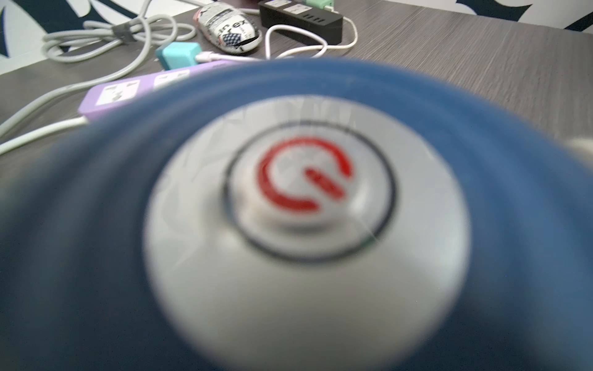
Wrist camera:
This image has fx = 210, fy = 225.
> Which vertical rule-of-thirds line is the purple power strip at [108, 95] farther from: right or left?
Right.
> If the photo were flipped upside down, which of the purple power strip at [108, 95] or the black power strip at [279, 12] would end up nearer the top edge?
The purple power strip.
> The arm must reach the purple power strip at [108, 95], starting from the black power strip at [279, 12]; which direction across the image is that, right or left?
Left.
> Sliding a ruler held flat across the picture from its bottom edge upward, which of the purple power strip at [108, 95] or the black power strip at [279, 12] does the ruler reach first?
The purple power strip.
